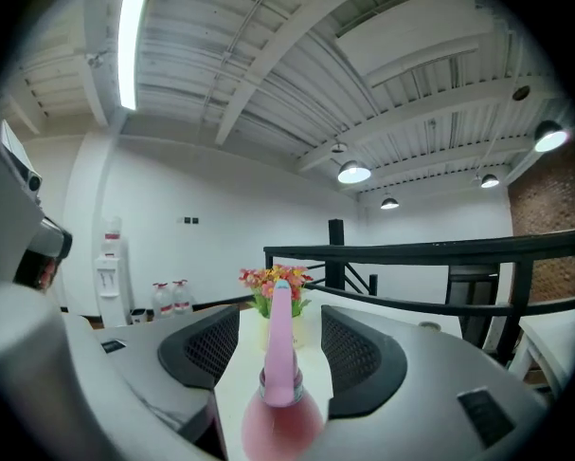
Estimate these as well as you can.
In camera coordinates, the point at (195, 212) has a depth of 198.3 centimeters.
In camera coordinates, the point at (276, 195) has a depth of 285.2 centimeters.
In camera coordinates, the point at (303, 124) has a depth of 213.2 centimeters.
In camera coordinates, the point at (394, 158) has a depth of 278.9 centimeters.
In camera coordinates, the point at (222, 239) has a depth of 220.3 centimeters.
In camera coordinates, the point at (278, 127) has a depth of 218.0 centimeters.
